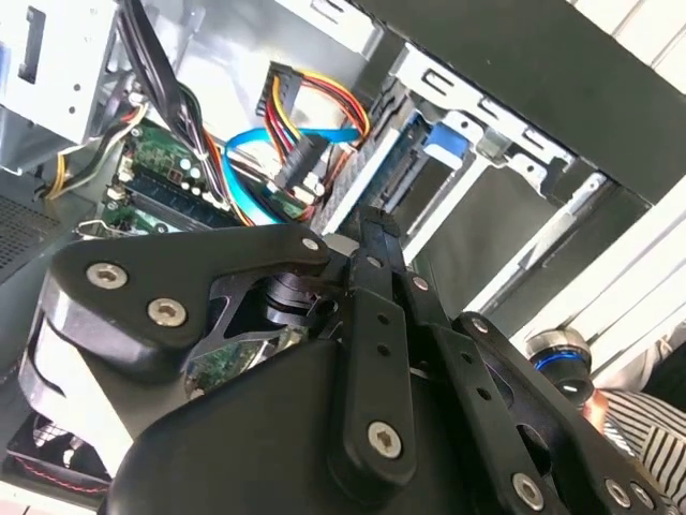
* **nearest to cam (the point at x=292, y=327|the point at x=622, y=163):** the point at x=292, y=327
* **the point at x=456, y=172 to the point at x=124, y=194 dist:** 265 mm
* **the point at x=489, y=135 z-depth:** 179 mm
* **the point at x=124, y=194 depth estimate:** 335 mm
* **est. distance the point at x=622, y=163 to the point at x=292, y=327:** 144 mm
